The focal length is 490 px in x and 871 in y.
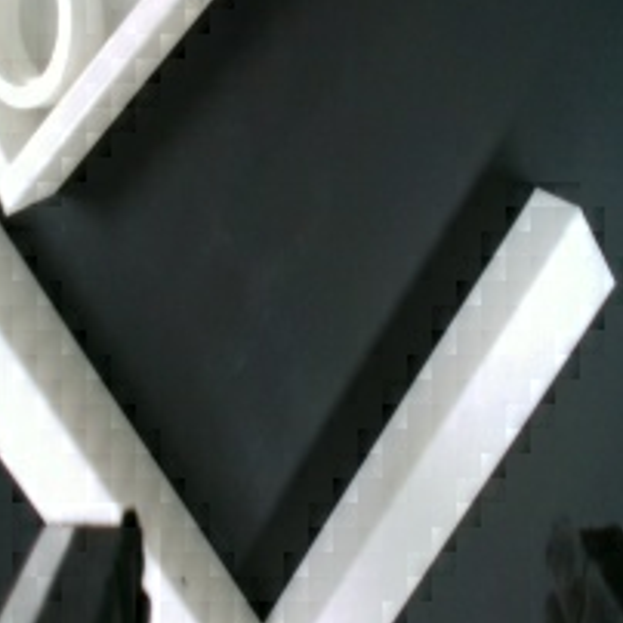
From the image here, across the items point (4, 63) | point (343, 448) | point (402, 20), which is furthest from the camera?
point (343, 448)

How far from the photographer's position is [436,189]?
18.7 cm

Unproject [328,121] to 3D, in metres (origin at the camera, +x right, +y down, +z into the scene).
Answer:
(0.006, -0.040, 0.181)

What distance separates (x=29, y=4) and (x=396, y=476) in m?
0.158

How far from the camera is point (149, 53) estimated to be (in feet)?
0.519

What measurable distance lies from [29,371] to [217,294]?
6.4cm

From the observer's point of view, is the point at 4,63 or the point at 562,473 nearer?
the point at 4,63

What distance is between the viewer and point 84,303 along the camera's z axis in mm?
187

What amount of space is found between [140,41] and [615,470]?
0.680 ft

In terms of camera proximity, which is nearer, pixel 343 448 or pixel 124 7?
pixel 124 7

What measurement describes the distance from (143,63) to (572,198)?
160mm

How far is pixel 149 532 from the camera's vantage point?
0.175 meters

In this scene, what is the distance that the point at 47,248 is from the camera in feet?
0.602

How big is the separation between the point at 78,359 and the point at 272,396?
0.074m

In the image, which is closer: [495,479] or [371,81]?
[371,81]

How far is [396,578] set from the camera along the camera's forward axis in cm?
17.5

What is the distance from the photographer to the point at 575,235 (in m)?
0.155

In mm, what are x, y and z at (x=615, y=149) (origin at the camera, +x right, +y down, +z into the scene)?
(117, -35, 187)

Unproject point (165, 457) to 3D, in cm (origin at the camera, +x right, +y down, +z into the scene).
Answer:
(-5.9, 3.3, 19.7)

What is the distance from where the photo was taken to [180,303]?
189 mm

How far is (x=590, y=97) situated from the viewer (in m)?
0.184

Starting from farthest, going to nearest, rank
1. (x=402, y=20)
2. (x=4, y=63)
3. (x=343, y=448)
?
(x=343, y=448) > (x=402, y=20) > (x=4, y=63)

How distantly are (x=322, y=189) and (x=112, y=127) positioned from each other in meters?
0.078
